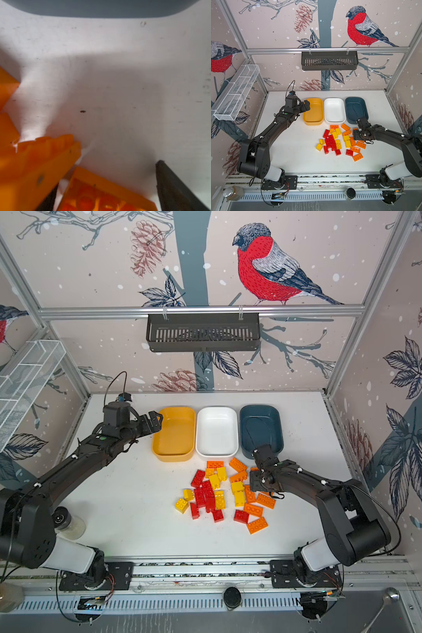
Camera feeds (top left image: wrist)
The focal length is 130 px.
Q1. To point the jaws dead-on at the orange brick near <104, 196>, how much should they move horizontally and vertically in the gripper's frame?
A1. Left 0.3 cm, down 1.1 cm.

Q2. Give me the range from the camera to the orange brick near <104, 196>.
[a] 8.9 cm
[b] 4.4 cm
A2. a

